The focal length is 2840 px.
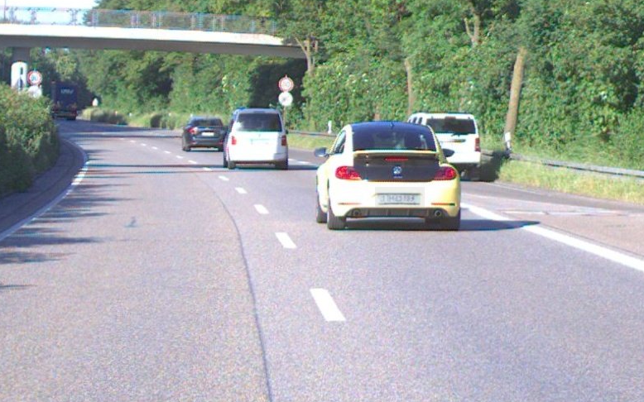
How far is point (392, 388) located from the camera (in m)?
16.2

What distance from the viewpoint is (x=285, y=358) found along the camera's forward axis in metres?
18.1

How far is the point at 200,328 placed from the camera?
2030 cm

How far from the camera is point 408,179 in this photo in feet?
121

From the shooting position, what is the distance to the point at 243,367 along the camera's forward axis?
1731 cm

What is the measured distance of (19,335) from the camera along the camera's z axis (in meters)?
19.5

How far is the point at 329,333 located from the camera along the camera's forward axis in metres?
19.9
